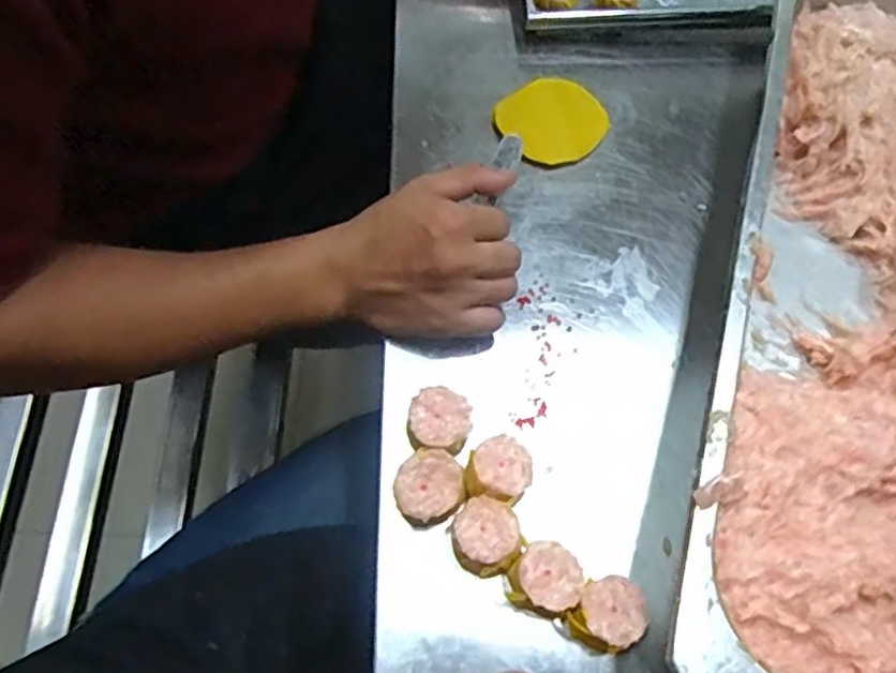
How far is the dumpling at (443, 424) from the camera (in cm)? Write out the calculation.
Edge pixels: (439, 386), (439, 448)
Real span ≈ 3.7 cm
Span in pixels = 448 − 386 = 62 px
Focal length ≈ 710 px
Distance = focal length × real span ÷ span in pixels = 710 × 3.7 ÷ 62 = 42.4 cm
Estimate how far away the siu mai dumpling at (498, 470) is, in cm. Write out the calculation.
Edge pixels: (502, 434), (502, 501)
Real span ≈ 3.9 cm
Span in pixels = 501 − 434 = 67 px
Distance = focal length × real span ÷ span in pixels = 710 × 3.9 ÷ 67 = 41.3 cm
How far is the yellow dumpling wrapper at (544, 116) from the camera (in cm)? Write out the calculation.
Edge pixels: (517, 88), (587, 157)
Real span ≈ 7.5 cm
Span in pixels = √((587 − 517)² + (157 − 88)²) = 98 px
Distance = focal length × real span ÷ span in pixels = 710 × 7.5 ÷ 98 = 54.3 cm
